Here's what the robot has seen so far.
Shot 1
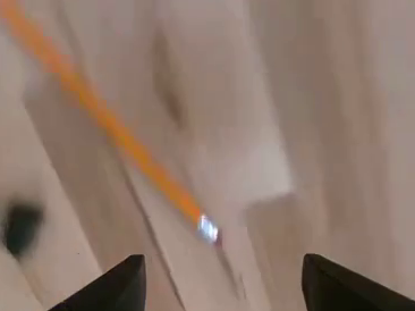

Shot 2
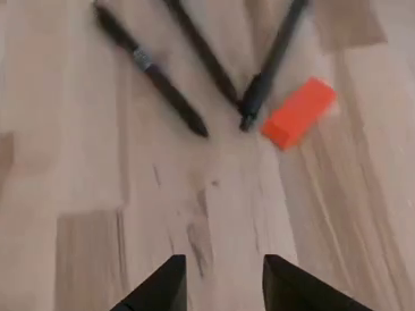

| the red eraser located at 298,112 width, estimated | 22 mm |
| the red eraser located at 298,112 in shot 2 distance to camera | 218 mm |
